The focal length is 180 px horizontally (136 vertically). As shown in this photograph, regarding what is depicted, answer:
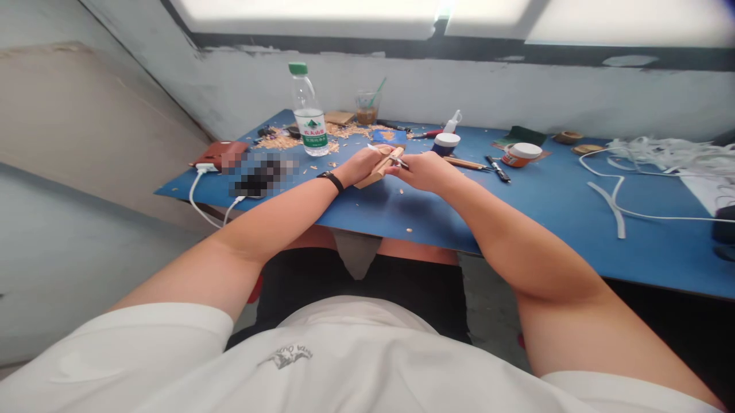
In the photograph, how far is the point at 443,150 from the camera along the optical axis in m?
0.486

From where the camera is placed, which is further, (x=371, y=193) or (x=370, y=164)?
(x=371, y=193)

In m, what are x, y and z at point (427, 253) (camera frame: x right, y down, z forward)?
(0.140, 0.131, 0.398)

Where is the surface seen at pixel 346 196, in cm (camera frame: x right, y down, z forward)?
(-3.9, -3.4, 38.2)

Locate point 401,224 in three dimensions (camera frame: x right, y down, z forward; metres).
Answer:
(0.070, 0.039, 0.336)

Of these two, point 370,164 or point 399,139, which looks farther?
point 399,139

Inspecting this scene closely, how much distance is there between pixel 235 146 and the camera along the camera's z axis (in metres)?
0.482

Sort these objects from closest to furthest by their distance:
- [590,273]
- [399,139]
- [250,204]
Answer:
1. [590,273]
2. [250,204]
3. [399,139]

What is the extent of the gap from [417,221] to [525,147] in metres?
0.400

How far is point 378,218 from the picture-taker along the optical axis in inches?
13.57

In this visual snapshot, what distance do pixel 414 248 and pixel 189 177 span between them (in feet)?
1.862

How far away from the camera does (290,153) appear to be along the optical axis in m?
0.504

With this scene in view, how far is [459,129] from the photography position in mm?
620

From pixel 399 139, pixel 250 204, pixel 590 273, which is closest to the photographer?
pixel 590 273

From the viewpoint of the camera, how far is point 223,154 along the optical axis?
0.495 m

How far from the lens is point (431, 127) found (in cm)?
62.9

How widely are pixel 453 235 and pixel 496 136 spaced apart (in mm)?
534

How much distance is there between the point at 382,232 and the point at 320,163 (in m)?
0.297

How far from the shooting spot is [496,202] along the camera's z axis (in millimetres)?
257

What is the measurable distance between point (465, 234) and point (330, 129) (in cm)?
57.9

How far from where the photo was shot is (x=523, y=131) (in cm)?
54.1

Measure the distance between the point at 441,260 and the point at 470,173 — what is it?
0.295 m
